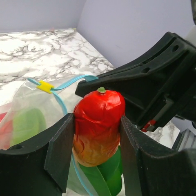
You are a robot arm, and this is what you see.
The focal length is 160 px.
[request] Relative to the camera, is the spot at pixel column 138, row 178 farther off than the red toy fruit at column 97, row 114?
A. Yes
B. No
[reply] B.
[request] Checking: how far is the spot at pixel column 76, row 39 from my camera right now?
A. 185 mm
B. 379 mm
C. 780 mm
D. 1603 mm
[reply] C.
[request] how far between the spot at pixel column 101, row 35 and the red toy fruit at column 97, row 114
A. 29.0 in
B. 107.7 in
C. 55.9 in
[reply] A.
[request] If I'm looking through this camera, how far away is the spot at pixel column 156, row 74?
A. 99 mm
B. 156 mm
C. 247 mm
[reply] B.
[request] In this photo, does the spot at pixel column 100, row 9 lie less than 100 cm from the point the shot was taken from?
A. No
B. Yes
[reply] B.
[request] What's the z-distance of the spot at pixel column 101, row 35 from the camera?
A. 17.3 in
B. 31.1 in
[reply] B.
